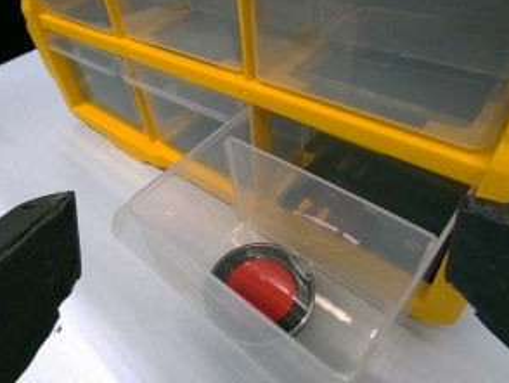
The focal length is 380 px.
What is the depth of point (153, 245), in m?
0.16
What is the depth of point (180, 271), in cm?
15.0
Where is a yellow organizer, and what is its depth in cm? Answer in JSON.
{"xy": [428, 64], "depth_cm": 14.1}
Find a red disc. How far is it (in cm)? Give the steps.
Position in the image: (262, 281)
Endpoints: (240, 263), (292, 304)
Size in the image = sqrt((292 - 240)**2 + (304 - 263)**2) = 66 px
Actual size ~ 3.7 cm
Depth = focal length * actual size / size in the image = 380 * 3.7 / 66 = 21.3 cm
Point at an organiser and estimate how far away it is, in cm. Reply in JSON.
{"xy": [180, 226], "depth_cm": 21.5}
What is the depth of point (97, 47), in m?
0.30
